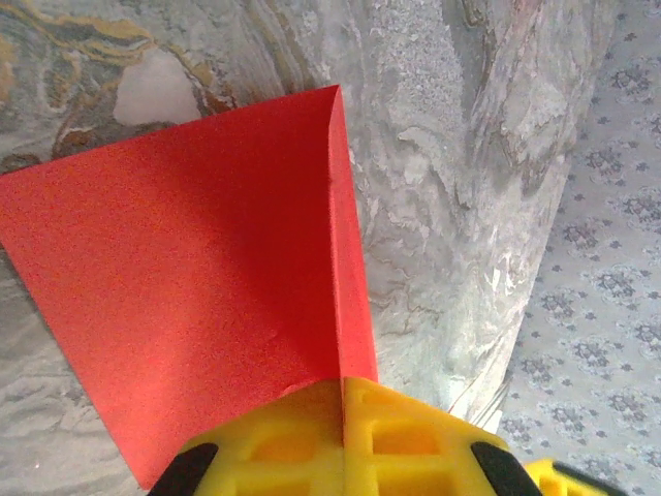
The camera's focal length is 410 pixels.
[request] how far is the red paper at x=187, y=257 off the gripper centerline, left or right? Answer in cm. No need to be exact. Positive means right.
[reply] -4
[request] In its own camera frame, must the tool tip rise or drop to point straight at the red paper at x=187, y=257?
[reply] up
[request] Compute the distance along the gripper's forward axis from the finger tips to the red paper at x=187, y=257. Answer in cm. No need to be exact.
[reply] 3
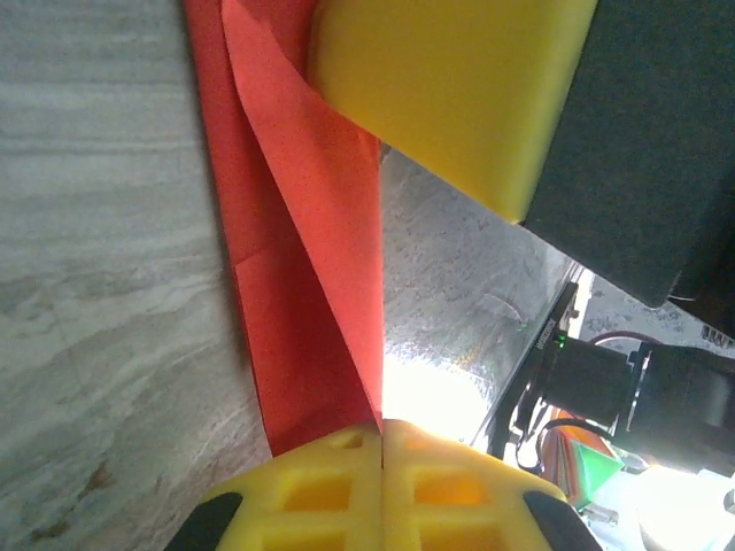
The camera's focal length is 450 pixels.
[request] In its own camera frame, must the tool tip rise or drop to point straight at the red paper sheet at x=294, y=167?
[reply] up
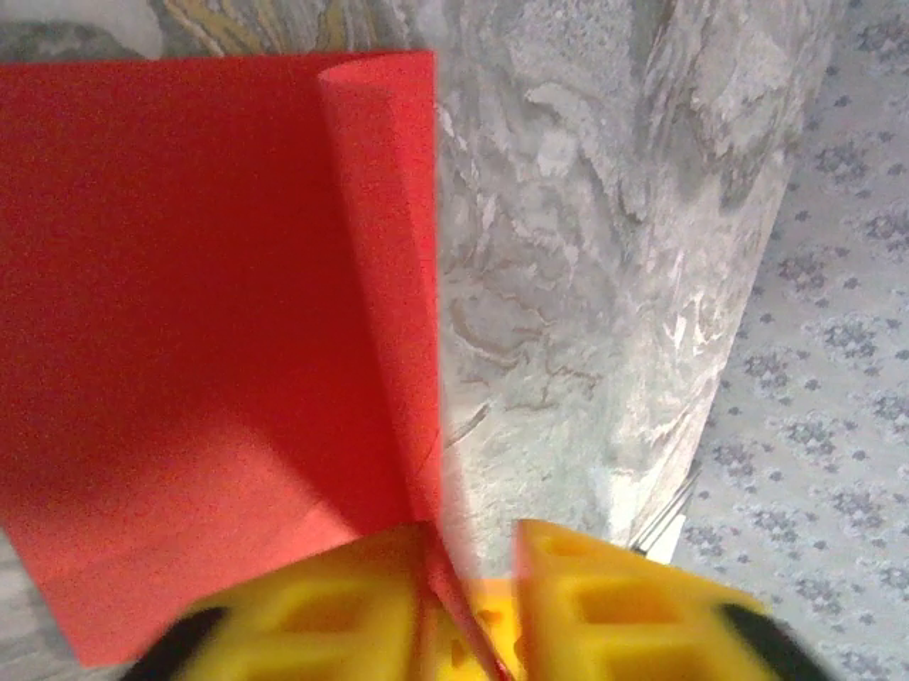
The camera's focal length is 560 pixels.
[request] In its own camera frame, must the tool tip rise or drop to point straight at the red paper at x=219, y=368?
[reply] up
